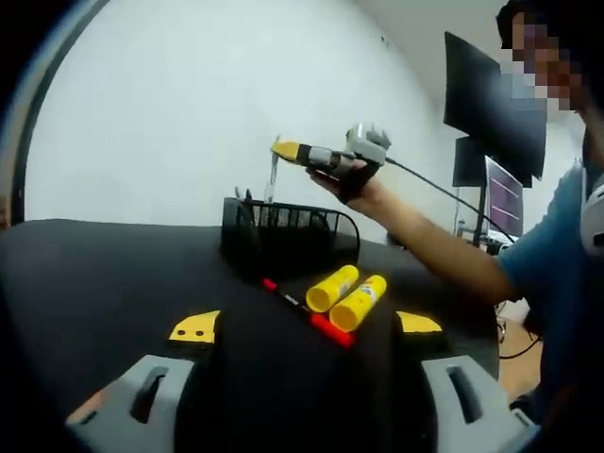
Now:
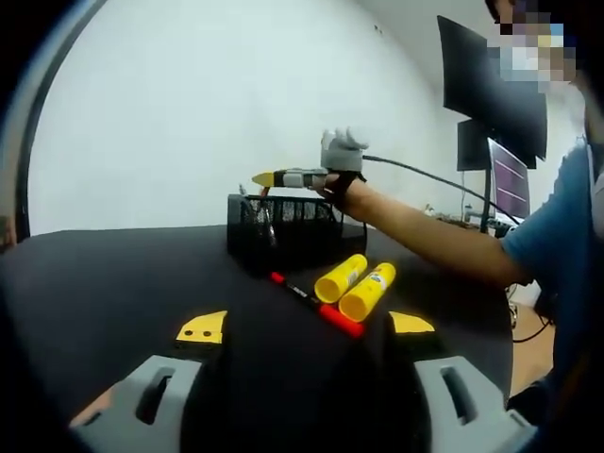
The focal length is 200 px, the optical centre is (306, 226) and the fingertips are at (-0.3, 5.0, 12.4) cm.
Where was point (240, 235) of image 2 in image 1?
[234, 238]
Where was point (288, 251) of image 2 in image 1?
[280, 258]
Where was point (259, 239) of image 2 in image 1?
[252, 244]
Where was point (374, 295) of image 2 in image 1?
[364, 307]
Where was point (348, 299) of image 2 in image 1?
[339, 309]
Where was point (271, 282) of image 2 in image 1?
[263, 289]
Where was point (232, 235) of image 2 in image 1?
[226, 237]
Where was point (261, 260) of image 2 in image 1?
[254, 265]
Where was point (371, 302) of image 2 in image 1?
[361, 313]
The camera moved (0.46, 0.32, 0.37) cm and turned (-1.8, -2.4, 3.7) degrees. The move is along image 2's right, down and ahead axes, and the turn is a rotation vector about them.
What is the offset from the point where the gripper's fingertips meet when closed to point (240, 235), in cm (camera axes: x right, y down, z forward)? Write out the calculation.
Same point in image 1: (234, 238)
Lens distortion: small
Corrected for the turn = (234, 238) rotated by (1.8, 2.4, -3.7) degrees = (244, 236)
Parallax in x = 244 - 240 = 4 px, too small to triangulate
Depth ≈ 29.6 cm
Right of the camera ≈ -10.1 cm
Down from the camera ≈ 1.4 cm
Offset = (right, down, depth) - fingertips = (-10.1, 1.4, 29.6) - (-0.3, 5.0, 12.4) = (-9.8, -3.6, 17.2) cm
Is that point where the fingertips would close? no
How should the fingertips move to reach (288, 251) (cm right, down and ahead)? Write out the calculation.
Same point in image 1: (280, 258)
Lens distortion: small
Corrected for the turn = (280, 258) rotated by (1.8, 2.4, -3.7) degrees = (290, 253)
Parallax in x = 290 - 288 = 2 px, too small to triangulate
Depth ≈ 27.2 cm
Right of the camera = (x - centre x) · depth / focal length = (288 - 306) · 27.2 / 200 = -2.4 cm
Down from the camera = (y - centre y) · depth / focal length = (251 - 226) · 27.2 / 200 = 3.4 cm
Offset = (right, down, depth) - fingertips = (-2.4, 3.4, 27.2) - (-0.3, 5.0, 12.4) = (-2.1, -1.6, 14.8) cm
Is that point where the fingertips would close? no
